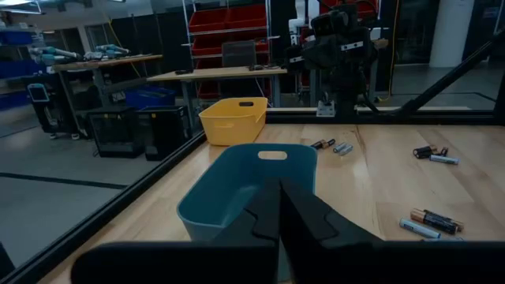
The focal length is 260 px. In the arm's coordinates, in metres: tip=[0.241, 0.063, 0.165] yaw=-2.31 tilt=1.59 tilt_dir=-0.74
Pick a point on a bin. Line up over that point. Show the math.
Bin: at (215, 201)
Spot straight below the gripper: below the picture
Error right in the picture ≈ -0.074 m
Error up in the picture ≈ 0.212 m
Picture right, in the arm's axes = (cos(yaw), sin(yaw)) = (cos(-2.31), sin(-2.31)) = (-0.674, -0.739)
Picture up, in the arm's axes = (-sin(yaw), cos(yaw)) = (0.739, -0.674)
Move = error right × picture right + error up × picture up = -0.074 × (-0.674, -0.739) + 0.212 × (0.739, -0.674) = (0.207, -0.088) m
New position = tip + move = (0.241, 0.063) + (0.207, -0.088) = (0.448, -0.025) m
Distance to move = √(0.207² + (-0.088)²) = 0.225 m
Already lined up (within 0.02 m)? 0.225 ≥ 0.02, so no
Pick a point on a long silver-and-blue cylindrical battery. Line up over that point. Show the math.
Long silver-and-blue cylindrical battery: at (407, 225)
Spot straight below the gripper: below the picture
Error right in the picture ≈ 0.174 m
Error up in the picture ≈ 0.176 m
Picture right, in the arm's axes = (cos(yaw), sin(yaw)) = (cos(-2.31), sin(-2.31)) = (-0.674, -0.739)
Picture up, in the arm's axes = (-sin(yaw), cos(yaw)) = (0.739, -0.674)
Move = error right × picture right + error up × picture up = 0.174 × (-0.674, -0.739) + 0.176 × (0.739, -0.674) = (0.013, -0.247) m
New position = tip + move = (0.241, 0.063) + (0.013, -0.247) = (0.254, -0.184) m
Distance to move = √(0.013² + (-0.247)²) = 0.247 m
Already lined up (within 0.02 m)? 0.247 ≥ 0.02, so no
